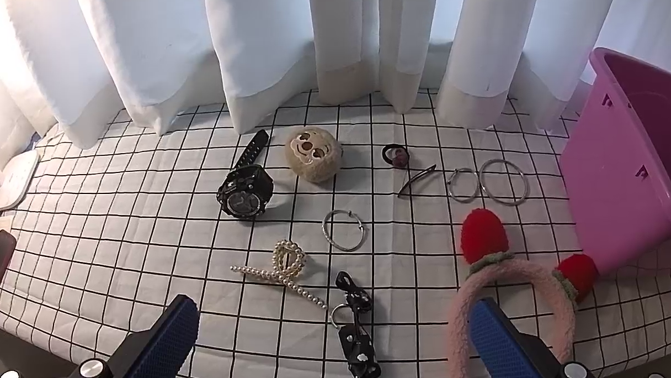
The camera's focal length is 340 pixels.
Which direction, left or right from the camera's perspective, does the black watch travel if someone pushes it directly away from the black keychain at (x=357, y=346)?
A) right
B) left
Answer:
B
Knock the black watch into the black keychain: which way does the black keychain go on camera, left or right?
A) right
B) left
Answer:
A
